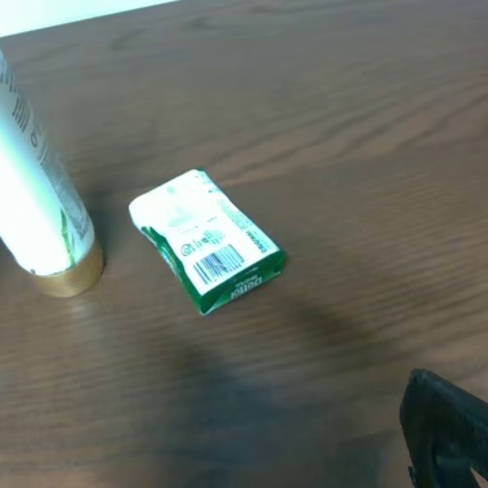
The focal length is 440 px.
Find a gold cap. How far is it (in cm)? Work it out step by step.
Pixel: (67, 283)
Edges: (44, 292), (102, 258)
Apparent span = sqrt((102 - 44)^2 + (292 - 258)^2) = 67 px
Real span: about 4.0 cm
Depth = focal length * real span / apparent span = 440 * 4.0 / 67 = 26.3 cm
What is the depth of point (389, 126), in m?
0.333
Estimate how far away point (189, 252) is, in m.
0.241
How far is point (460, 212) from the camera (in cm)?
27.1
